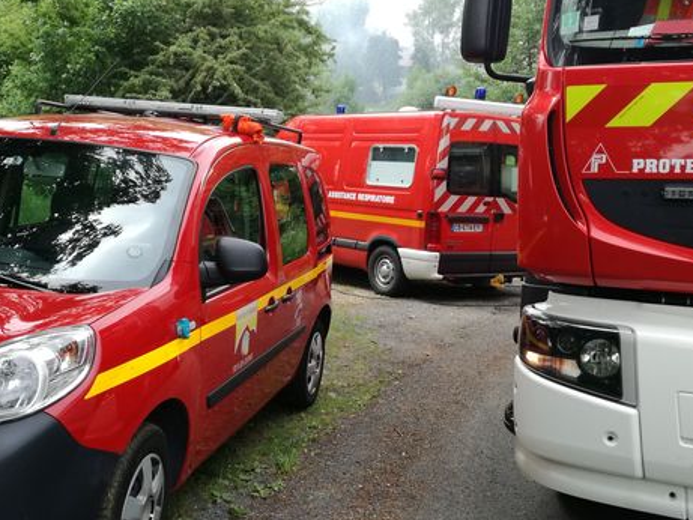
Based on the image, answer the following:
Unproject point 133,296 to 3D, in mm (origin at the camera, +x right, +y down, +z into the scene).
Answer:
(-799, 138, 2766)

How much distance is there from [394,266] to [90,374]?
24.6 ft

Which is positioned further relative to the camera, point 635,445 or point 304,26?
point 304,26

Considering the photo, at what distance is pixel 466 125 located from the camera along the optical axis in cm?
933

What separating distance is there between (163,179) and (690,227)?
2.14 metres

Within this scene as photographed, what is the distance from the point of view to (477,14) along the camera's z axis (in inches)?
131

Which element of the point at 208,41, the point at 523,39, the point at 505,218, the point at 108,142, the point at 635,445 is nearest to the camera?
the point at 635,445

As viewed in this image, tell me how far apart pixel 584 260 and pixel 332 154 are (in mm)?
8383

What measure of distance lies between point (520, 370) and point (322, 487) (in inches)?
55.2

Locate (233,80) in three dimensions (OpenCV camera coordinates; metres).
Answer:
(-2.40, -3.83, 15.79)

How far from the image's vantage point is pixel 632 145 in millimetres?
2720

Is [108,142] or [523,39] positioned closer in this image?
[108,142]

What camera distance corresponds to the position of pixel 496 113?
9534mm

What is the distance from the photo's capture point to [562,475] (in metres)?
2.86

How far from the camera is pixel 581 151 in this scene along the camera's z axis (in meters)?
2.80

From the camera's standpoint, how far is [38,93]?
1352 centimetres

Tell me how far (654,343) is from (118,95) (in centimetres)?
1453

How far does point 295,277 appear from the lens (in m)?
4.53

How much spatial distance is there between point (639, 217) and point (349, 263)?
25.8ft

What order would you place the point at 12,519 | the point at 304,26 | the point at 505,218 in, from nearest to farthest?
the point at 12,519 < the point at 505,218 < the point at 304,26

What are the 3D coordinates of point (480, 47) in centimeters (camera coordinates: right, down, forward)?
(59, -94, 332)

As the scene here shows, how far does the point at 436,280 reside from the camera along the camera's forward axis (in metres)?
9.36

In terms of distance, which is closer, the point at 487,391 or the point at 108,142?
the point at 108,142
